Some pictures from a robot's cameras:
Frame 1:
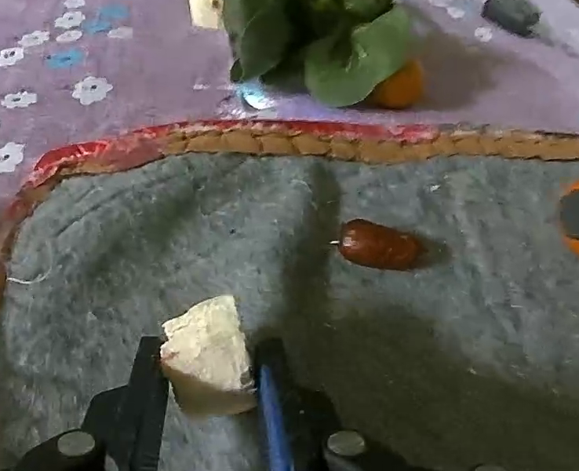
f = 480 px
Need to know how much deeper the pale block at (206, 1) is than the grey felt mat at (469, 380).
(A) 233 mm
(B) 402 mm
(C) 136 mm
C
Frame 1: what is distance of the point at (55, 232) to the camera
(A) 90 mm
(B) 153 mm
B
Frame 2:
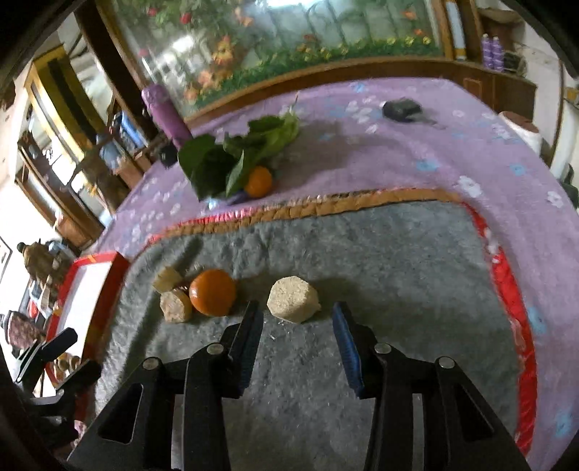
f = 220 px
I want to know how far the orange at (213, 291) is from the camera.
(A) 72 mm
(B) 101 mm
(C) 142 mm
C
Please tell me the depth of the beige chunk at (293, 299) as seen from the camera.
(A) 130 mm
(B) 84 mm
A
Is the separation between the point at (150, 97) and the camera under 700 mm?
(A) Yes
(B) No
A
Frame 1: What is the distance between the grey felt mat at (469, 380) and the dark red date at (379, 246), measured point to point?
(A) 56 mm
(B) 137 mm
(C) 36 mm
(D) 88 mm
A
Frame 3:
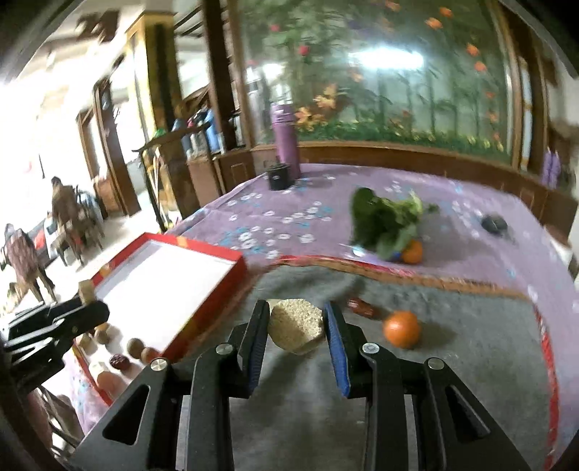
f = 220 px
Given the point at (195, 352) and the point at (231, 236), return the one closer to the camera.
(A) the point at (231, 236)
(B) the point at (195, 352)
B
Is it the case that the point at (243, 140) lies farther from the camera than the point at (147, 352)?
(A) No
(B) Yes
B
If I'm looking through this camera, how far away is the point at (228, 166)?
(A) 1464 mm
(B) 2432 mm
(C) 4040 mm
A
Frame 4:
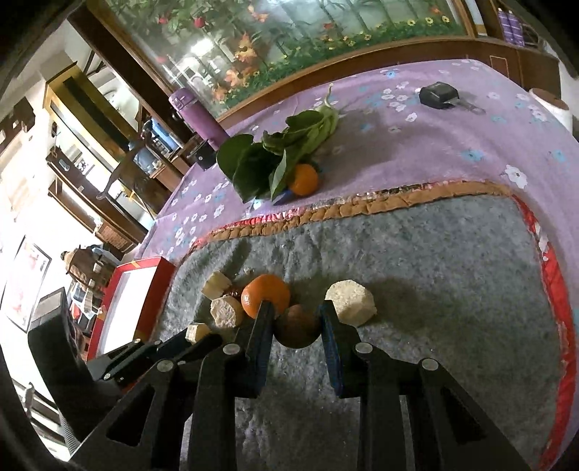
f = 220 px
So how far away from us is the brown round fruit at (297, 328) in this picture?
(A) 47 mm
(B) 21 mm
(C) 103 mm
C
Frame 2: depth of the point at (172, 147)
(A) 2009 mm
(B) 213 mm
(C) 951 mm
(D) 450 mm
D
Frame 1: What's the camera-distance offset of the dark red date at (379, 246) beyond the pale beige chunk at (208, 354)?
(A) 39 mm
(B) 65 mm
B
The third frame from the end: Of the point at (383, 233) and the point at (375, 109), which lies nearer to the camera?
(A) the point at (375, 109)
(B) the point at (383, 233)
B
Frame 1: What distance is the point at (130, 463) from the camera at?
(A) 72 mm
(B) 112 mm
A
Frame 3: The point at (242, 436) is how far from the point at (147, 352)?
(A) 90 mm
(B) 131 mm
B
